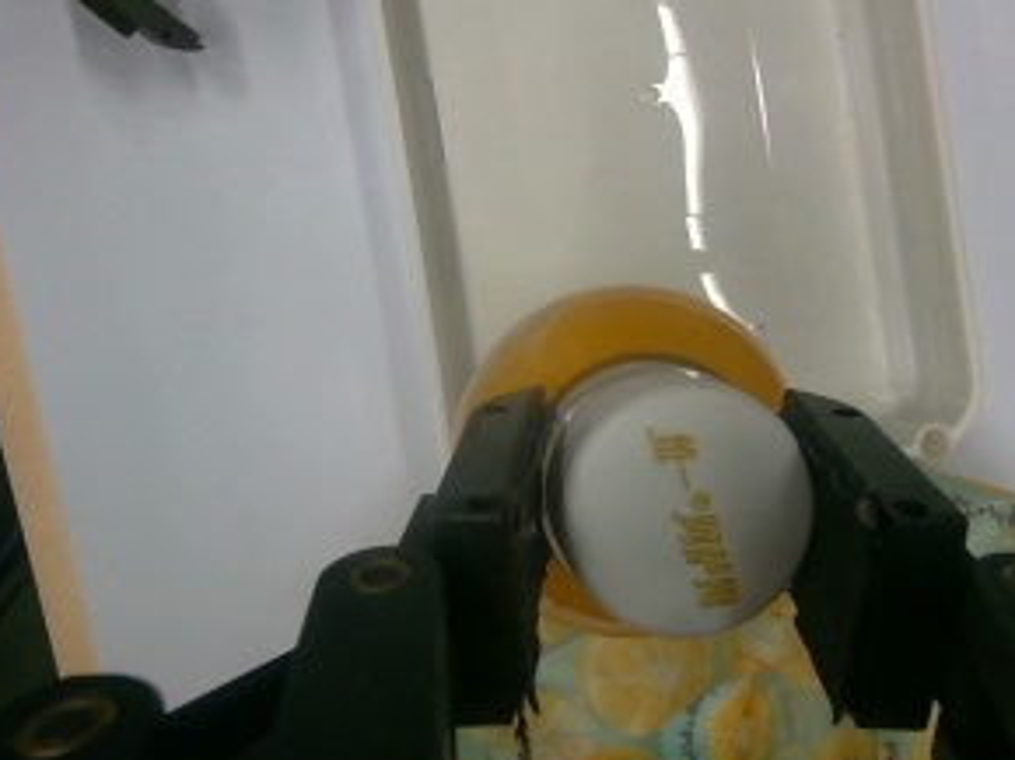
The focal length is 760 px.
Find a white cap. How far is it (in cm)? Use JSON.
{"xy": [677, 478], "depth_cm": 8.8}
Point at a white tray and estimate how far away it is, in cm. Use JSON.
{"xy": [687, 148], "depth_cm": 30.9}
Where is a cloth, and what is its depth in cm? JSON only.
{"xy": [687, 744], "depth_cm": 31.4}
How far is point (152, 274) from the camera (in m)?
0.284
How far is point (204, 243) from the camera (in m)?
0.286
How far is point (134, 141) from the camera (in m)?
0.282
